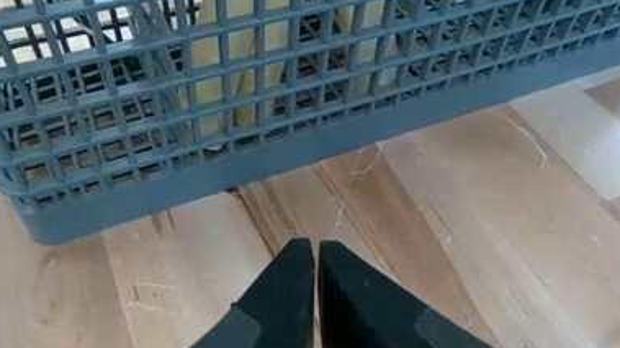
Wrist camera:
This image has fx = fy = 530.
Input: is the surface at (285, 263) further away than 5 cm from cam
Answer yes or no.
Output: yes
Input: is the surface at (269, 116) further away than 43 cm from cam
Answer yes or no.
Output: no
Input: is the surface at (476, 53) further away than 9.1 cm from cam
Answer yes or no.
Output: yes
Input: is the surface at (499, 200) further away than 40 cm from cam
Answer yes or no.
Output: no
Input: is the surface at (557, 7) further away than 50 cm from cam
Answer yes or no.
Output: no
